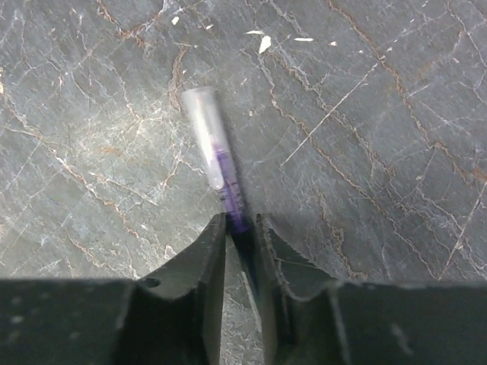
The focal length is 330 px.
the purple pen seen at (200, 102) span (cm) = 6.8
the purple pen seen at (200, 102) grasp width (cm) = 1.3
the purple pen seen at (200, 102) camera distance (cm) = 15.1
